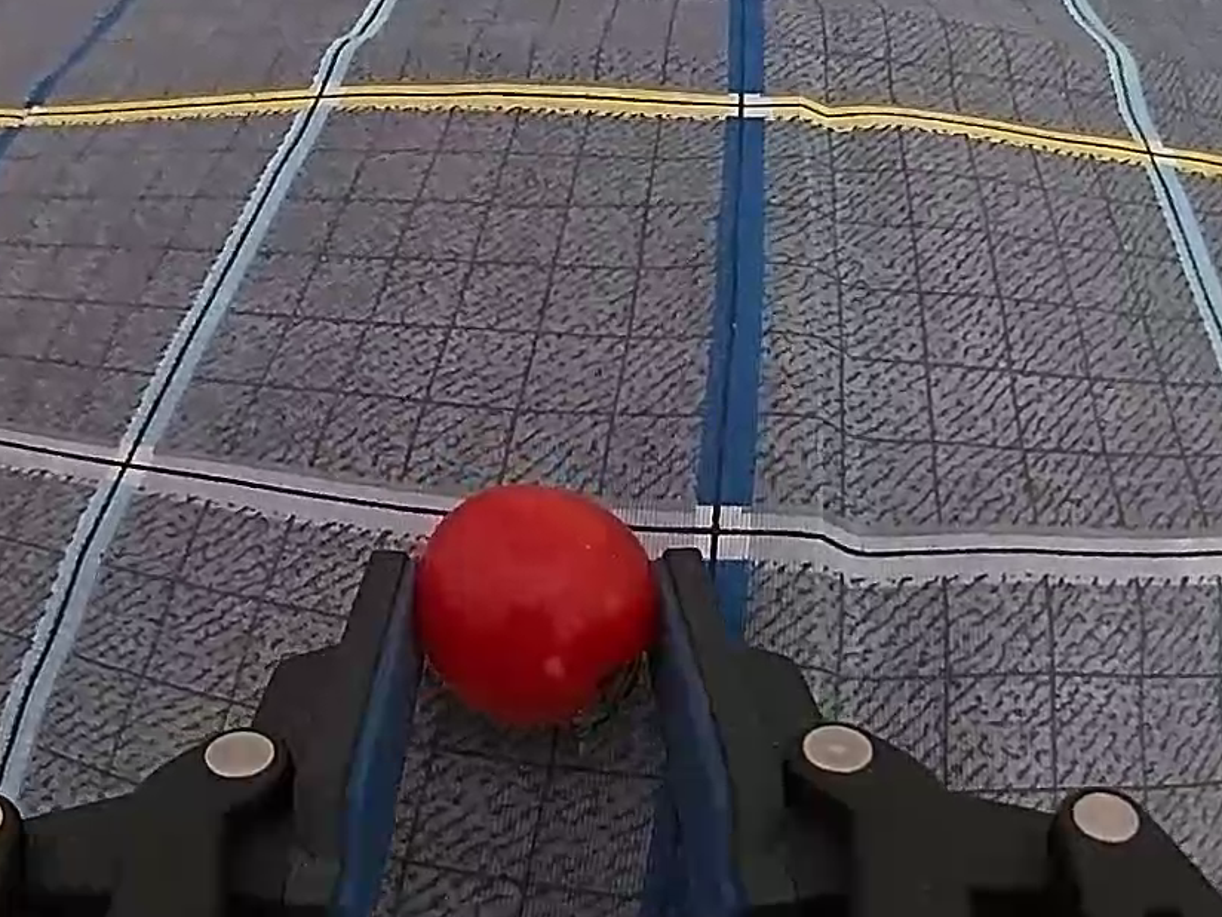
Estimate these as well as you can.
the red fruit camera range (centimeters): 10.5
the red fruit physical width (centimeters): 2.9
